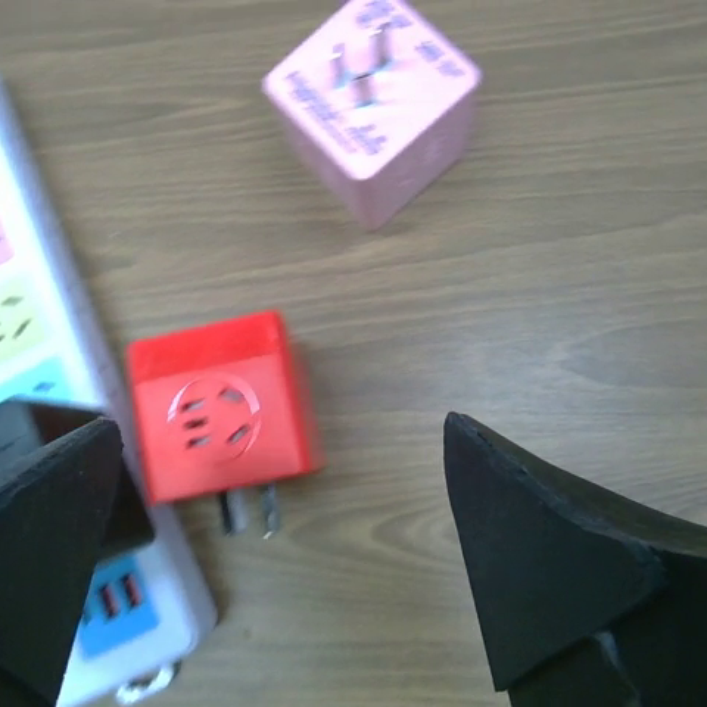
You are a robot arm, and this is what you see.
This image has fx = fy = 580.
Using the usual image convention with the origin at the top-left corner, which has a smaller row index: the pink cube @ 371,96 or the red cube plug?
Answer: the pink cube
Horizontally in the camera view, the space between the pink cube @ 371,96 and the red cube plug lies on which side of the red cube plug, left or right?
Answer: right
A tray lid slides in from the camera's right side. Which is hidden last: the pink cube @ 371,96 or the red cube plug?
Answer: the red cube plug
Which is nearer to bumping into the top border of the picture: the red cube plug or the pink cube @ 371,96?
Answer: the pink cube
